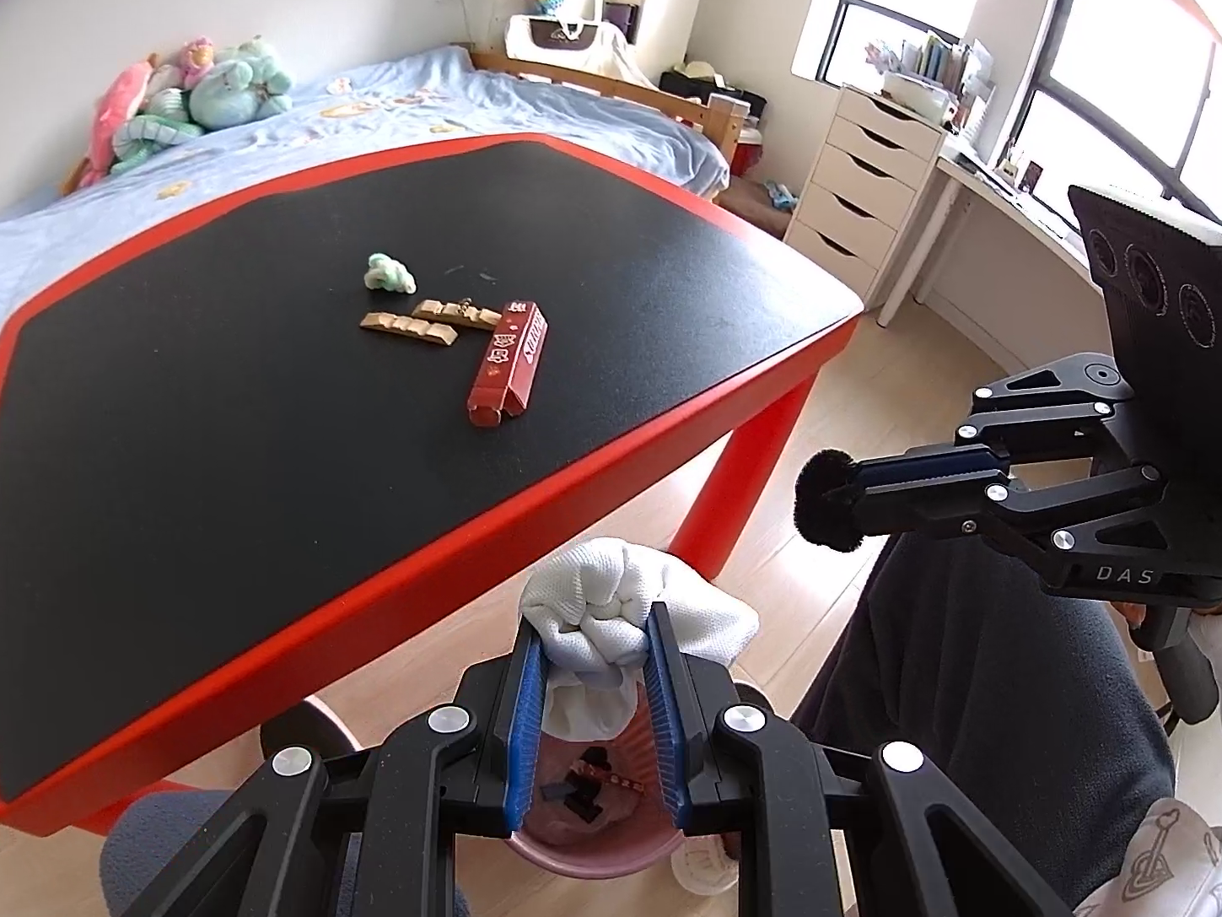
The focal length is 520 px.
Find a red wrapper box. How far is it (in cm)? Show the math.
Pixel: (509, 363)
Edges: (483, 356), (535, 375)
Apparent span = √((535 − 483)² + (375 − 356)²) = 55 px
True span ≈ 2.7 cm
Depth = focal length × true span / apparent span = 520 × 2.7 / 55 = 25.5 cm
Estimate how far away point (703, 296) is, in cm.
34.3
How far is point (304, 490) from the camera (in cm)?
19.7
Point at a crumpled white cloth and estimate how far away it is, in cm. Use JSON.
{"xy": [631, 599], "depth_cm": 11.1}
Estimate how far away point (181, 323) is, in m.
0.251
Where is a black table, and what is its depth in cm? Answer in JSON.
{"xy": [252, 430], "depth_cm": 21.1}
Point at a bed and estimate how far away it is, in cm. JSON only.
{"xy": [336, 118], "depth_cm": 82.0}
